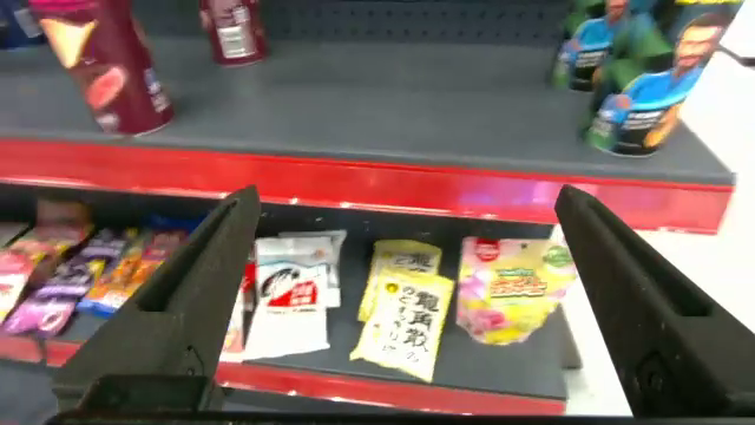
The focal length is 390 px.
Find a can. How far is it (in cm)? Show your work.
Pixel: (90, 27)
Edges: (72, 76), (144, 37)
Size in the image = sqrt((144 - 72)**2 + (76 - 37)**2) = 82 px
Physical size ~ 6.5 cm
Distance = focal length * physical size / size in the image = 390 * 6.5 / 82 = 30.9 cm
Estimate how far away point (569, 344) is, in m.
1.202
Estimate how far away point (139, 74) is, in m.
0.336
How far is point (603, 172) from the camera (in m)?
0.312
